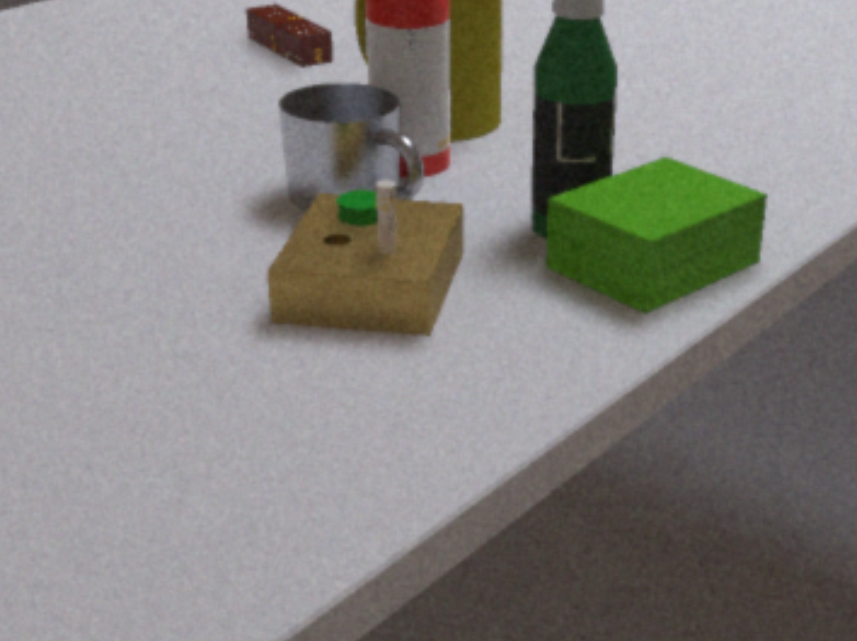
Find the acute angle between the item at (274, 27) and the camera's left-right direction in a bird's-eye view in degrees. 57
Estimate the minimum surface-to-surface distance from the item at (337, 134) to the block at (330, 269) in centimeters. 2.8
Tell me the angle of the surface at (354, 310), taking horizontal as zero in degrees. 90
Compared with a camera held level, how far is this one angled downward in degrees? 28
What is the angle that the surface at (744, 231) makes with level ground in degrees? 90
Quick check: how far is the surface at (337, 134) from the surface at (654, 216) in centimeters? 20.8
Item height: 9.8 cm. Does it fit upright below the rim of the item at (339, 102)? no
